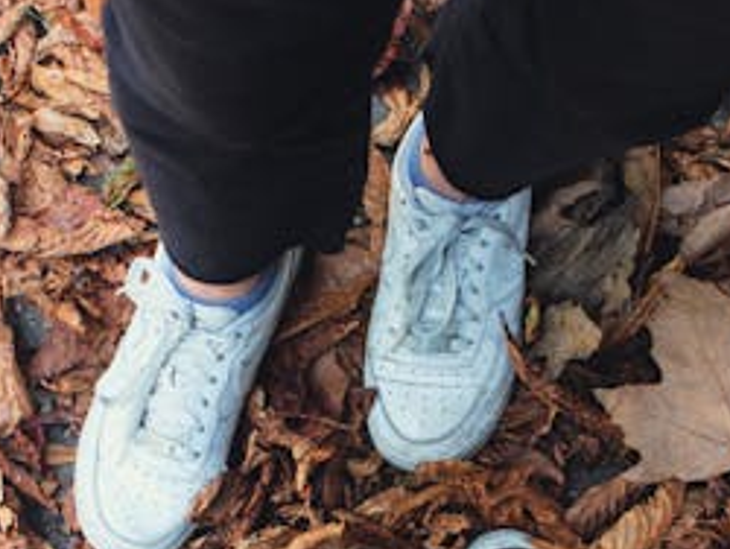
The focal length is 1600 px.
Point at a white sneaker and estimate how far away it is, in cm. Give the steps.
Pixel: (442, 319)
Endpoints: (421, 118), (430, 459)
Size in the image = √((430 − 421)² + (459 − 118)²) = 341 px
True size ≈ 24.7 cm
Depth = focal length × true size ÷ size in the image = 1600 × 24.7 ÷ 341 = 115.9 cm
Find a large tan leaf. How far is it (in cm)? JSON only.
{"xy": [722, 386], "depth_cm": 114.3}
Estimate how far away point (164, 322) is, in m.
1.115
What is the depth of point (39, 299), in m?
1.224
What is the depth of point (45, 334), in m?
1.235
